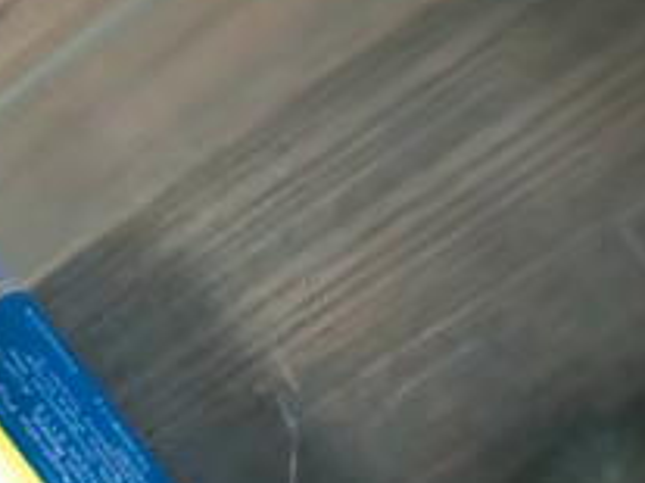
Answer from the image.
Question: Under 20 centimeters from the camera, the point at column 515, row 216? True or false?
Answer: True

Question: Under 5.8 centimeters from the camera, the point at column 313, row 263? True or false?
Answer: False

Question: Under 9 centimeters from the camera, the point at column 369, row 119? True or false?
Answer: False

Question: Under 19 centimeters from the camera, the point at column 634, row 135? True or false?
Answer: True

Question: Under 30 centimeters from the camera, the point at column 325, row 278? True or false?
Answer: True

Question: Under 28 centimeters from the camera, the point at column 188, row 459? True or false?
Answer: True

